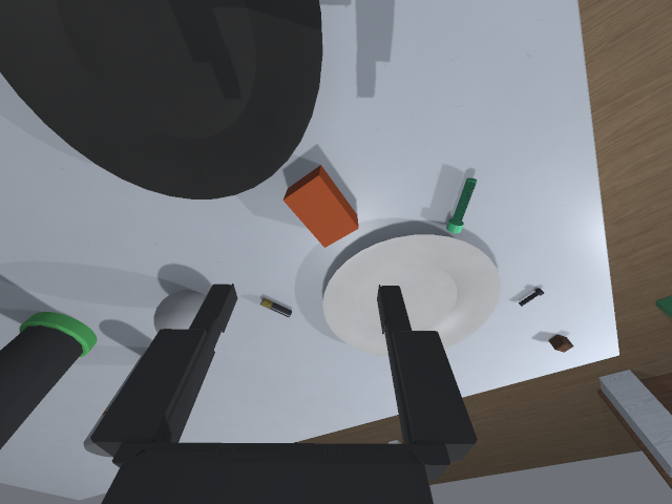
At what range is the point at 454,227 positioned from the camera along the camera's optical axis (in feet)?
0.92

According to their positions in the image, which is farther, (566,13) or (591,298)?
(591,298)

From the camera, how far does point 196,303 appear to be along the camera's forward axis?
32.6cm

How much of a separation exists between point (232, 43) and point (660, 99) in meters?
1.53

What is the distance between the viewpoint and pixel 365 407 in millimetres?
553

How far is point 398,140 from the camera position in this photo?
244 millimetres

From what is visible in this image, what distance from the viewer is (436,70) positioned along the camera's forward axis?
0.21m

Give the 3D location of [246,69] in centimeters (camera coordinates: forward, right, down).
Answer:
(21.1, -7.1, -14.3)

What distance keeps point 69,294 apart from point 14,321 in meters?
0.13

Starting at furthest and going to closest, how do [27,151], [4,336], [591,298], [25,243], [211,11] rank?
[4,336] > [591,298] > [25,243] > [27,151] > [211,11]

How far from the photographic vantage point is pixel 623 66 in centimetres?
91.9

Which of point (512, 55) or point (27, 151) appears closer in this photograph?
point (512, 55)

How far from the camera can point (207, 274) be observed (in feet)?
1.12

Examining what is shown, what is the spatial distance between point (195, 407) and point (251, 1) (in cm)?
67.1

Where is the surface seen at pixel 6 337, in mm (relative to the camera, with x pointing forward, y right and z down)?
(427, -526, 137)

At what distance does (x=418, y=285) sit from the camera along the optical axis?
13.52 inches

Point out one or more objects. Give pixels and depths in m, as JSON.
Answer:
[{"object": "ball", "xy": [177, 310], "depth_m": 0.312}, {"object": "bolt", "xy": [461, 206], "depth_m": 0.270}, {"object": "block", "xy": [321, 207], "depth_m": 0.254}, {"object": "plate", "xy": [169, 85], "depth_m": 0.218}, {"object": "battery", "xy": [276, 308], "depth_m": 0.365}]

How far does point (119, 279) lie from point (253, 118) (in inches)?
11.36
